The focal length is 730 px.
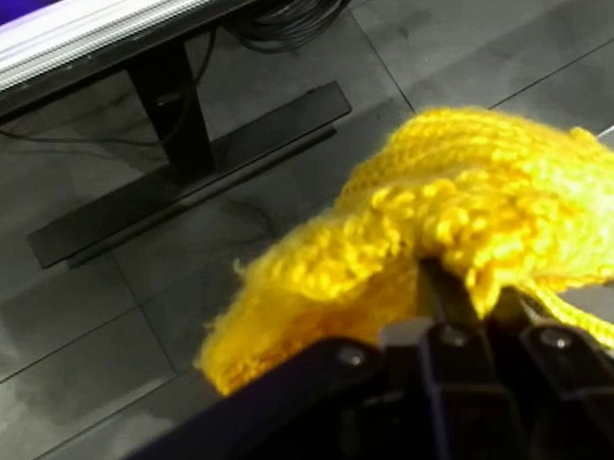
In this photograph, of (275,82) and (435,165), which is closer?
(435,165)

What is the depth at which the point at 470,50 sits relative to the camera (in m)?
1.38

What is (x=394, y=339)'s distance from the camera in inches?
5.38

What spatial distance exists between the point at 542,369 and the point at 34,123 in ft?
4.34

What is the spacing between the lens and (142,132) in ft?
4.32

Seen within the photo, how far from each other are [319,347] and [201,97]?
1.25 meters

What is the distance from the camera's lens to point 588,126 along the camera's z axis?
136.0cm

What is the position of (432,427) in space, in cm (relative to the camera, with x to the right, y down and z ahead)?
(1.7, 2.6, 9.7)

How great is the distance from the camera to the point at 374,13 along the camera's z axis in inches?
54.40

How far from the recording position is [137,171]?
1.30 metres

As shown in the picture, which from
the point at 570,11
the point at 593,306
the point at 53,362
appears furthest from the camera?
the point at 570,11

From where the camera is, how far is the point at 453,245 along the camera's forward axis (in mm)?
155

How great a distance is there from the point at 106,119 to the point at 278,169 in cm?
31.9

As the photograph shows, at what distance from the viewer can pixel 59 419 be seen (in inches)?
47.43

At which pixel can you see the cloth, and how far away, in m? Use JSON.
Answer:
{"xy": [493, 195], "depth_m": 0.159}

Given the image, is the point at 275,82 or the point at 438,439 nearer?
the point at 438,439

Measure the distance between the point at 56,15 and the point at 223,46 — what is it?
3.035ft

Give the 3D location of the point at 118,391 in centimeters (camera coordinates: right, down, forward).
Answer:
(-31.0, 26.6, 121.7)
